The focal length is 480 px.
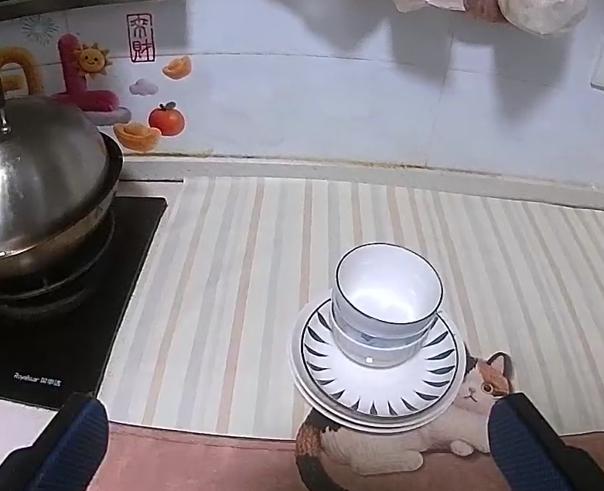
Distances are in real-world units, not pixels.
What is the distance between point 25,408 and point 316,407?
35.1 centimetres

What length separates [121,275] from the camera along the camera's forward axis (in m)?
0.648

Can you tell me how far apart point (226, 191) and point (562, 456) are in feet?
2.487

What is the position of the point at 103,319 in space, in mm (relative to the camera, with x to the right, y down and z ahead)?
(-265, 98, 588)

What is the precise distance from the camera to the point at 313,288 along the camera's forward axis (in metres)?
0.653

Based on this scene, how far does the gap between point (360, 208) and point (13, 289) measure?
548 mm

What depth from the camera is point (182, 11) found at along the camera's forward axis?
63.0 cm

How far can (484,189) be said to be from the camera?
0.828 meters

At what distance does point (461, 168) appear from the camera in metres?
0.811

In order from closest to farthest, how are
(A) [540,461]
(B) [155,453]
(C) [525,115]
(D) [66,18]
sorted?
(A) [540,461] → (B) [155,453] → (D) [66,18] → (C) [525,115]

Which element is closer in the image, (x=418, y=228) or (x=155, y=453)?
(x=155, y=453)

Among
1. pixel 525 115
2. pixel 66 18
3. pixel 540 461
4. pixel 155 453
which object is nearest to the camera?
pixel 540 461

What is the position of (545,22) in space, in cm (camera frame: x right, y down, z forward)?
(29.7, -27.6, 48.1)

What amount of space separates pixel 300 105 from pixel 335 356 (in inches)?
16.16

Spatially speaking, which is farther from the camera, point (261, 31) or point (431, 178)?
point (431, 178)

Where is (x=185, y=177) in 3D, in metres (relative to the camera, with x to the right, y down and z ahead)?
(-0.205, -0.121, 0.818)

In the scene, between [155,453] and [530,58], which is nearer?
[155,453]

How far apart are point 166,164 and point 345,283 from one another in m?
0.445

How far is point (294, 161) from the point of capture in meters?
0.806

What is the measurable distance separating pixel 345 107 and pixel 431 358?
417 millimetres

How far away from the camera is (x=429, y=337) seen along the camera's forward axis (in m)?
0.563

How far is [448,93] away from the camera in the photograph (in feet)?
2.348

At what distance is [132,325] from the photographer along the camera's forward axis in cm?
58.9
